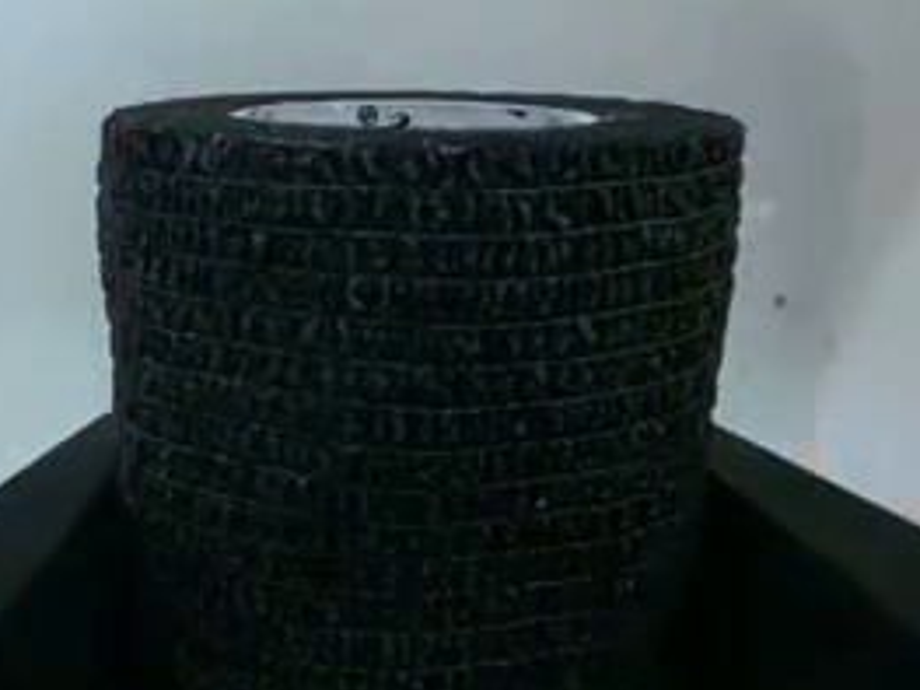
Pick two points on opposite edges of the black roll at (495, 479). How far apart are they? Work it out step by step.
Real span ~ 4.3 cm
Edges: (124, 479), (701, 479)
Span in pixels = 701 - 124 = 577 px
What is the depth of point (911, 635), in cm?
6.6
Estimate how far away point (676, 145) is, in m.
0.074
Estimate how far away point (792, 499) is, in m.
0.084
